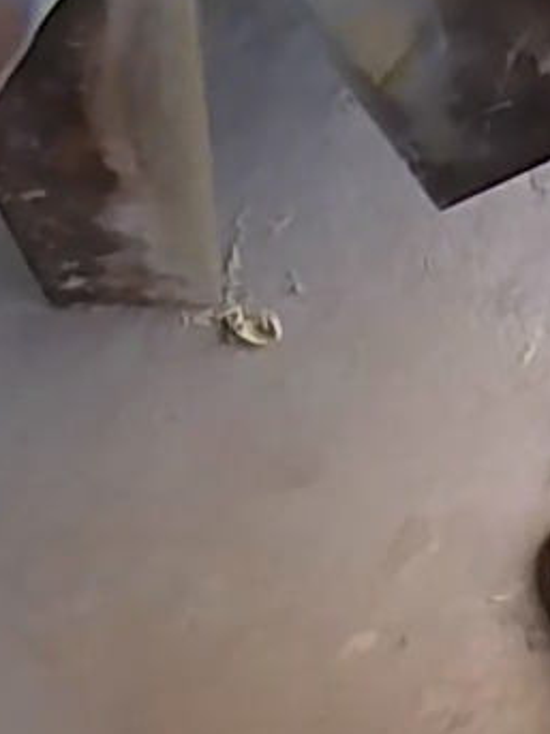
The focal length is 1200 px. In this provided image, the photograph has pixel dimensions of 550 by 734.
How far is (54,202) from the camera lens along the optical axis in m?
0.486

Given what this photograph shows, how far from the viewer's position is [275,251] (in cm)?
61.6

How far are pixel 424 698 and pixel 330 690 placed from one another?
0.047m

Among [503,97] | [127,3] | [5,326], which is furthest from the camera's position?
[5,326]

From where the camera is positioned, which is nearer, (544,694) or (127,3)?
(127,3)

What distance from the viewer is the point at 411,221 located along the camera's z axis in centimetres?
61.2

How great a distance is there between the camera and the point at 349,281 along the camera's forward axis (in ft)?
2.022

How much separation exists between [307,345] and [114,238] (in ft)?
0.440

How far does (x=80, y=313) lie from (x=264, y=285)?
9.5cm

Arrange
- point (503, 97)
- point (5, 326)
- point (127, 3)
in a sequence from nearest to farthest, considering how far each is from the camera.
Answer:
point (503, 97) < point (127, 3) < point (5, 326)

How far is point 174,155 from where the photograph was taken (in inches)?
17.43

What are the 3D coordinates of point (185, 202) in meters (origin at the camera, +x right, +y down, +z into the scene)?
(-0.036, -0.066, 0.483)

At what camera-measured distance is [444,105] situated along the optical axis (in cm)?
31.3

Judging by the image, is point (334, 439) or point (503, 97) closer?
point (503, 97)

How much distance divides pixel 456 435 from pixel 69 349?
0.201 meters

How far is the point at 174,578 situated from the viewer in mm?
616

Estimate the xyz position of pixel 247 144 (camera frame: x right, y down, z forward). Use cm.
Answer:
(-1.4, -11.2, 60.8)

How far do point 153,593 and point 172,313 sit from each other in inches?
5.69

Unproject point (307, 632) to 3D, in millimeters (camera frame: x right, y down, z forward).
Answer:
(16, 135, 616)

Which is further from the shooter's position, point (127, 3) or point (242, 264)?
point (242, 264)

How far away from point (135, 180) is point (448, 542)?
260 mm

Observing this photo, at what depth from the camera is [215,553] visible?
0.617 meters

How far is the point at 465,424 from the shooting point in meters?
0.617
